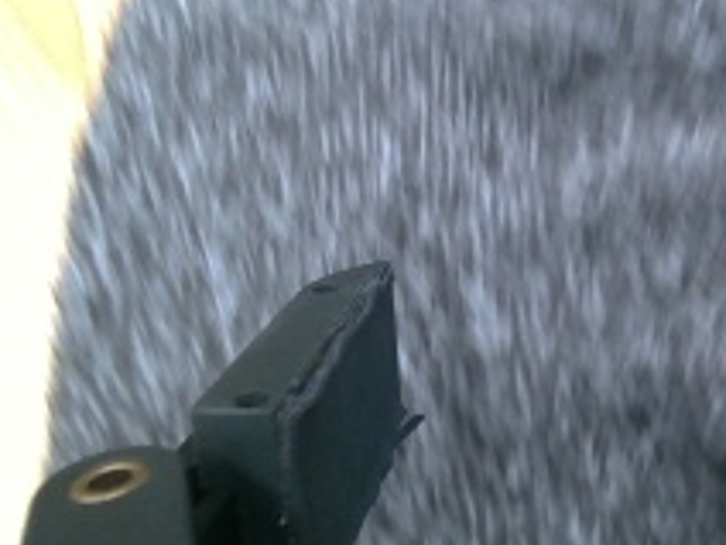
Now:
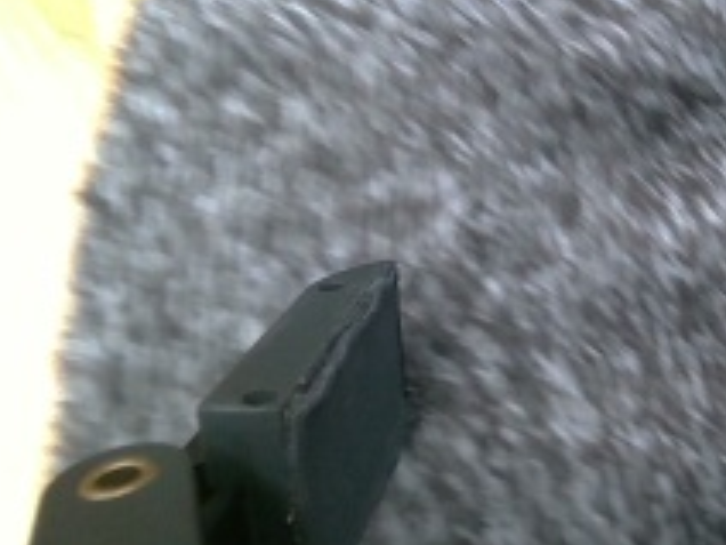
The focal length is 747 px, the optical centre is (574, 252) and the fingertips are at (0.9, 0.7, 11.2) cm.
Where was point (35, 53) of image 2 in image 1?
[27, 75]
